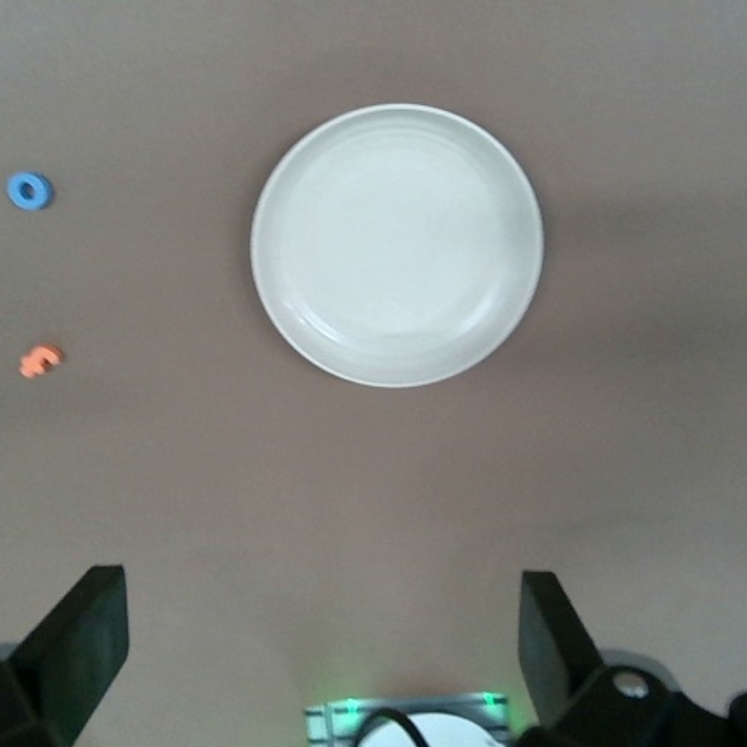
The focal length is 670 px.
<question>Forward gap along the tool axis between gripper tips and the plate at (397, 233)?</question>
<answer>That'd be 32.3 cm.</answer>
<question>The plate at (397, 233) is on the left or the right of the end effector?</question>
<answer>From what I can see, right.</answer>
